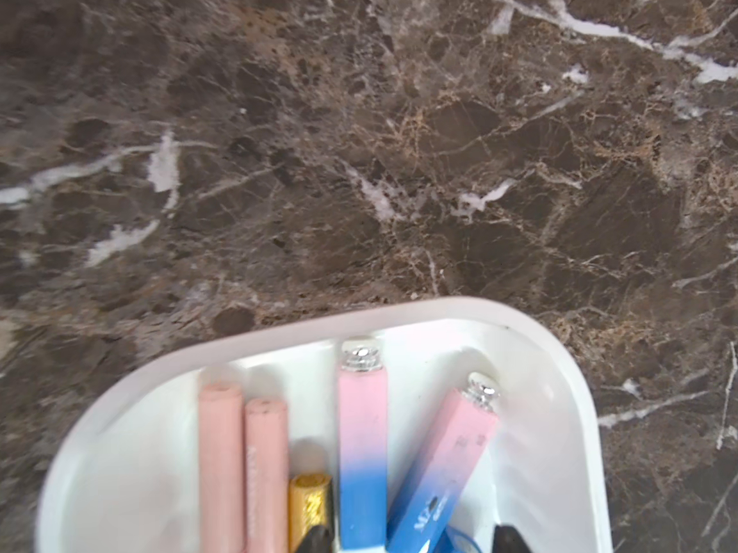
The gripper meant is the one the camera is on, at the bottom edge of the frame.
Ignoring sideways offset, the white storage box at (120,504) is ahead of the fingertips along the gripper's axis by 34 mm.
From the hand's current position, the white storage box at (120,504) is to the left.
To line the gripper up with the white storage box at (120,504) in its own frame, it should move 94 mm to the left and 28 mm down.
